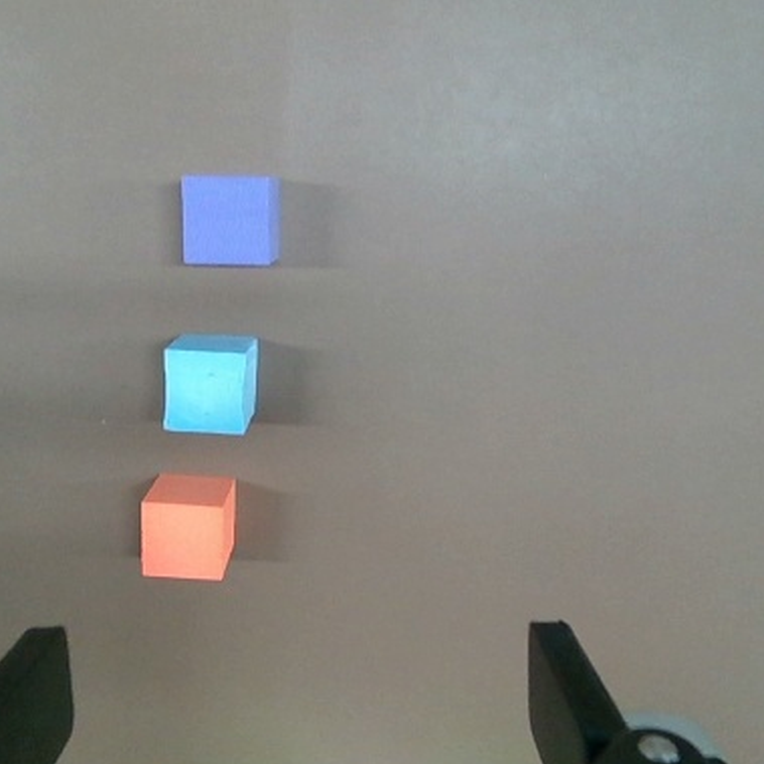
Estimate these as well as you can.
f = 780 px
in-hand camera vertical offset from the gripper axis to the blue block @ (228, 210) - up: 0.113 meters
the sky-blue block @ (210, 369) axial distance ahead of gripper - 0.396 meters
gripper line-up move for the sky-blue block @ (210, 369) - left: 0.086 meters, then up: 0.003 meters
distance from fingertips to the orange block @ (188, 511) - 0.439 meters
the blue block @ (228, 210) L/R of the fingertips - left
